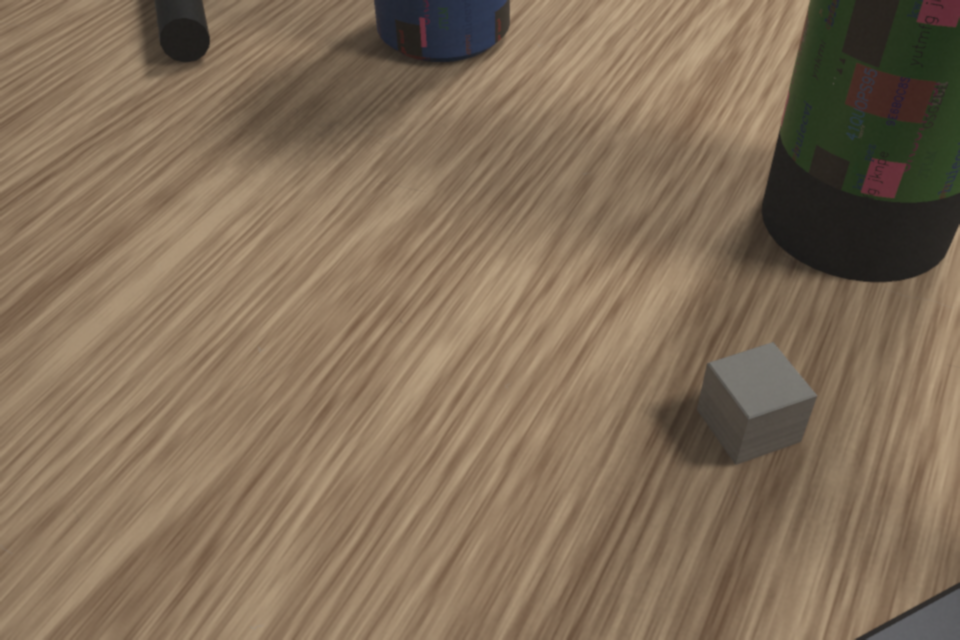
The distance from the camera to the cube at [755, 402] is 0.31m.
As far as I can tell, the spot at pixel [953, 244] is 0.39m from the camera.
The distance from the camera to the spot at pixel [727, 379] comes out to 0.31m.
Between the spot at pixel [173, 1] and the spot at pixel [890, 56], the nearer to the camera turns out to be the spot at pixel [890, 56].
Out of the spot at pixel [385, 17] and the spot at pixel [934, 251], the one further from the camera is the spot at pixel [385, 17].
